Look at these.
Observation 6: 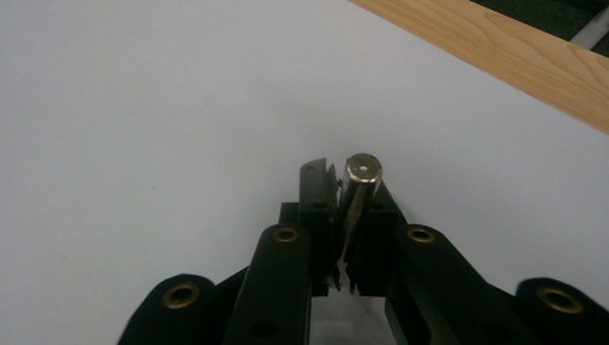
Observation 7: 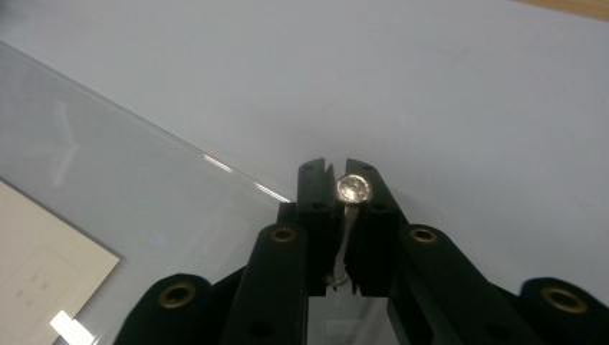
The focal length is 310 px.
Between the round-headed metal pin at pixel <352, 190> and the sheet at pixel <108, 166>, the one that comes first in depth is the round-headed metal pin.
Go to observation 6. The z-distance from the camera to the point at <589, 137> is 136 millimeters.
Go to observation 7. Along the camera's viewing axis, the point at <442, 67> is 163 millimeters out.
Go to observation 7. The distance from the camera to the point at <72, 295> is 118 millimeters.
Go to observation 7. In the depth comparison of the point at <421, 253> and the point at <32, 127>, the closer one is the point at <421, 253>.
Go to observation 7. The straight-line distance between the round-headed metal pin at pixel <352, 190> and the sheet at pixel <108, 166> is 123 millimeters.
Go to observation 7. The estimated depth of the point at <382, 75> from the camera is 163 millimeters.
